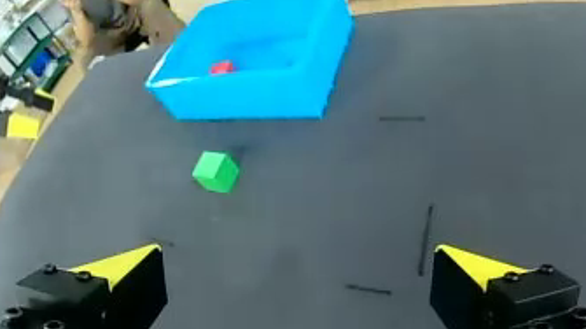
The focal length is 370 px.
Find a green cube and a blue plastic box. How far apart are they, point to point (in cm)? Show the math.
Green cube: at (216, 172), depth ≈ 35.5 cm
Blue plastic box: at (286, 35), depth ≈ 50.7 cm
Offset in the image plane ≈ 18.0 cm
Depth offset = 50.7 − 35.5 = 15.2 cm
Total distance = √(offset in the image plane² + depth offset²) = √(18.0² + 15.2²) = 23.6 cm
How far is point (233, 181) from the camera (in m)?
0.37
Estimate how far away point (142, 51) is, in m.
0.71
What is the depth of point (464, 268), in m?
0.09
